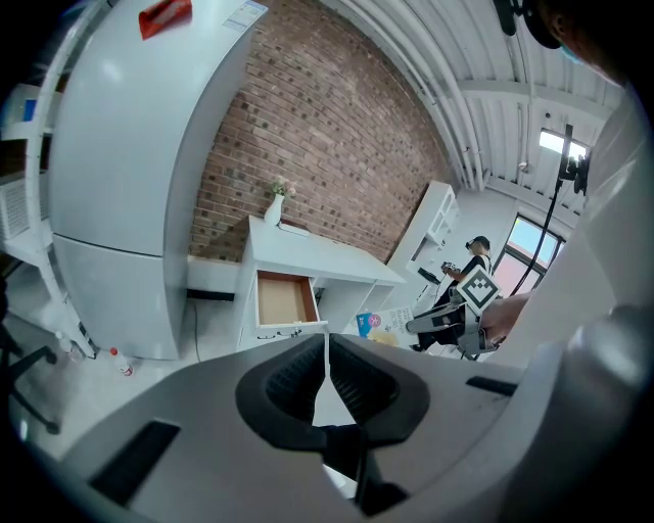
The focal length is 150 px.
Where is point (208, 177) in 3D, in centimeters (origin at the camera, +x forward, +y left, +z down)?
(78.3, 78.3, -53.2)

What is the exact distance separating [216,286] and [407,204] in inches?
95.46

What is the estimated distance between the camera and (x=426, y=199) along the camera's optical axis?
194.2 cm

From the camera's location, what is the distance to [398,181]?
1.65 m

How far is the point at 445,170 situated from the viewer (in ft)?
6.90

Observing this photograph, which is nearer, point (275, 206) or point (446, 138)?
point (275, 206)

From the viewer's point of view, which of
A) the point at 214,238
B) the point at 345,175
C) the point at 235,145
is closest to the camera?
the point at 235,145

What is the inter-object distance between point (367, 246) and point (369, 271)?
2.699 feet

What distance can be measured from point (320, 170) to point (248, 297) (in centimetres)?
106.8

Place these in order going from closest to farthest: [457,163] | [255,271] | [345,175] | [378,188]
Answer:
[255,271] < [345,175] < [378,188] < [457,163]

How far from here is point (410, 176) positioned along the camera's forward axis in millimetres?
1720

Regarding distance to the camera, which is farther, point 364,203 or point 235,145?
point 364,203

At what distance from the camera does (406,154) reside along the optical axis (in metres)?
1.51

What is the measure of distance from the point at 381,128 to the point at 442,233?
2.05m

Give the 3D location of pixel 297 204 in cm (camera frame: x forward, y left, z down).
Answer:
(120.4, 25.7, -44.1)

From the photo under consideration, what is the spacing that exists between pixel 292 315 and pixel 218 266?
0.78 m

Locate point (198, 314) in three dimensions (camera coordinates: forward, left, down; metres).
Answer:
(0.953, 1.017, 0.431)

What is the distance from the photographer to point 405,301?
1950 mm

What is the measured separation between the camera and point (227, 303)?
3.964 feet

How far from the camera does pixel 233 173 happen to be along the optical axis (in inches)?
33.64

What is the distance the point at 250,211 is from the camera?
3.429 feet

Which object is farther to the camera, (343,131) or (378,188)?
(378,188)

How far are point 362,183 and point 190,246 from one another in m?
1.59
